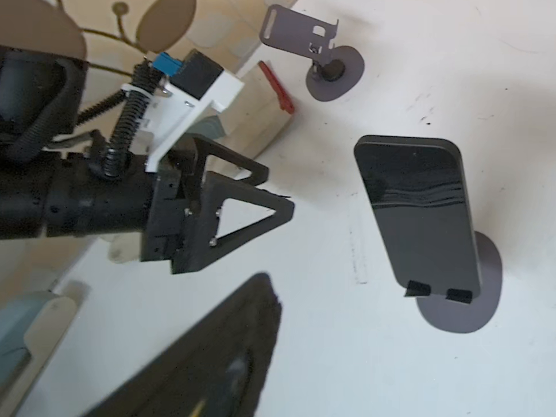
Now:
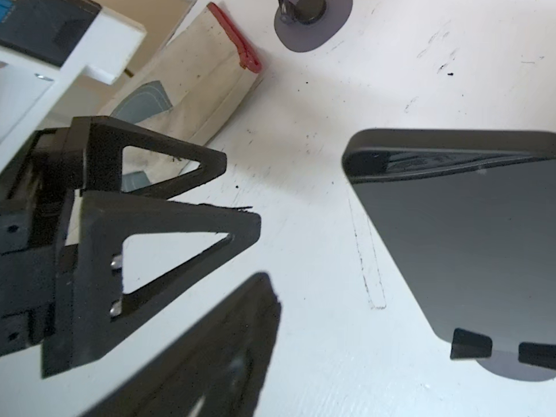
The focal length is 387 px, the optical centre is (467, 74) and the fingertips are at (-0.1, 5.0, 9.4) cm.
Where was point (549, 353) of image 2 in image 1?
[464, 294]
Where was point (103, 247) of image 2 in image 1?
[214, 202]
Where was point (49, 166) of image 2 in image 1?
[178, 158]
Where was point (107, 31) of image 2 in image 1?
[226, 81]
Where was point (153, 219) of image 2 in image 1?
[240, 192]
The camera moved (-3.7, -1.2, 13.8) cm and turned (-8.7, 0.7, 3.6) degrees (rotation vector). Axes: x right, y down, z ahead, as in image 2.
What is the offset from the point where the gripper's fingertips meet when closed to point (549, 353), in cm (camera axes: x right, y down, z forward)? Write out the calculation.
Match in image 1: (464, 294)
Lens distortion: small
With the camera's turn undone = (464, 294) rotated by (8.7, -0.7, -3.6) degrees = (471, 222)
Parallax in y = 222 - 353 = -131 px
Pixels from centre = 222 - 74 = 148 px
Depth = (focal length * move down - pixels from centre * move ahead) / parallax = (387 * (-1.2) - 148 * 13.8) / (-131) = (-464.4 - 2042.4) / (-131) = -2506.8 / (-131) = 19.1 cm
Right of the camera ≈ 4.0 cm
Down from the camera ≈ 13.0 cm
Offset = (right, down, depth) - fingertips = (4.0, 13.0, 19.1) - (-0.1, 5.0, 9.4) = (4.1, 8.0, 9.7) cm
Between the fingers? no
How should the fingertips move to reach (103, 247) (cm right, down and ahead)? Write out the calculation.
Match in image 1: (214, 202)
Lens distortion: small
With the camera's turn undone = (214, 202) rotated by (8.7, -0.7, -3.6) degrees = (224, 155)
Parallax in x = 224 - 103 = 121 px
Pixels from centre = 224 - 467 = -243 px
Depth = (focal length * move right - pixels from centre * move ahead) / parallax = (387 * (-3.7) - (-243) * 13.8) / 121 = (-1431.9 - (-3353.4)) / 121 = 1921.5 / 121 = 15.9 cm
Right of the camera ≈ -15.1 cm
Down from the camera ≈ 6.7 cm
Offset = (right, down, depth) - fingertips = (-15.1, 6.7, 15.9) - (-0.1, 5.0, 9.4) = (-15.0, 1.7, 6.5) cm
Between the fingers? no
